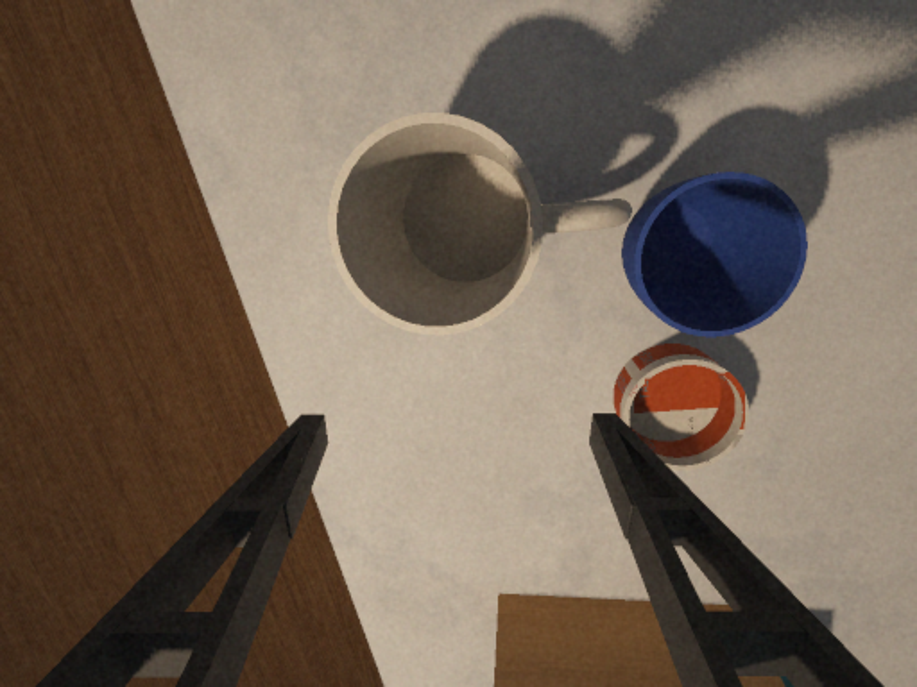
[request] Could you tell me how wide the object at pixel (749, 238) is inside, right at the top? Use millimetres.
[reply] ~58 millimetres
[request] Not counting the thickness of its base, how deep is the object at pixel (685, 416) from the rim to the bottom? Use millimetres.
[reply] ~28 millimetres
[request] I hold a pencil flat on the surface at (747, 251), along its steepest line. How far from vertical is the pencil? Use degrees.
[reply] ~9 deg
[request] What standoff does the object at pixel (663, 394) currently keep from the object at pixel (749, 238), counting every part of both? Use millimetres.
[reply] ~24 millimetres
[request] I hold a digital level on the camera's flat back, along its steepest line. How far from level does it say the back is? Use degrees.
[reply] ~16 deg
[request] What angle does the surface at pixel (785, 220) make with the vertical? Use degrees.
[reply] ~2 deg
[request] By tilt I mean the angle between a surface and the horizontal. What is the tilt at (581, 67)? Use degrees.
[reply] ~0 deg
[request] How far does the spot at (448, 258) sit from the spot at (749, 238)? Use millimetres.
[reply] ~143 millimetres
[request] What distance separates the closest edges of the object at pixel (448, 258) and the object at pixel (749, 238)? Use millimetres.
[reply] ~5 millimetres
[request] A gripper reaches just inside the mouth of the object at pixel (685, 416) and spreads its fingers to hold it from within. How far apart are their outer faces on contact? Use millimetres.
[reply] ~54 millimetres
